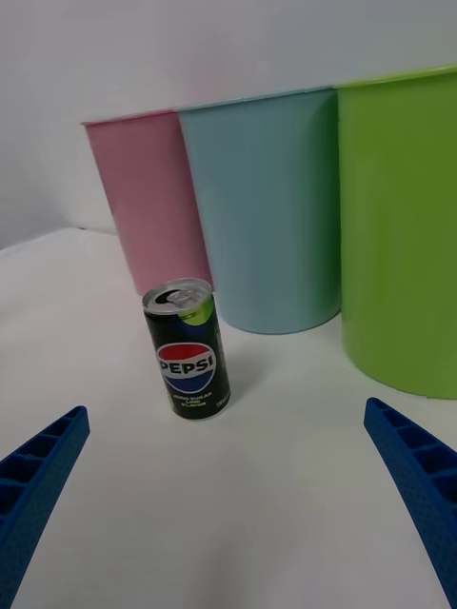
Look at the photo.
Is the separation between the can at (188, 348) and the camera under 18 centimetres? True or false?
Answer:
false
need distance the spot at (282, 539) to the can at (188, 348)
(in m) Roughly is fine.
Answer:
about 0.13 metres
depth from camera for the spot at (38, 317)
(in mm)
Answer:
about 511 millimetres
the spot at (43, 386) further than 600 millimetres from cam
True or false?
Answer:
false
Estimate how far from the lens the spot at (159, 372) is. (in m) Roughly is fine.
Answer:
about 0.36 metres
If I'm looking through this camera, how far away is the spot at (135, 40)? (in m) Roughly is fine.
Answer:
about 0.52 metres
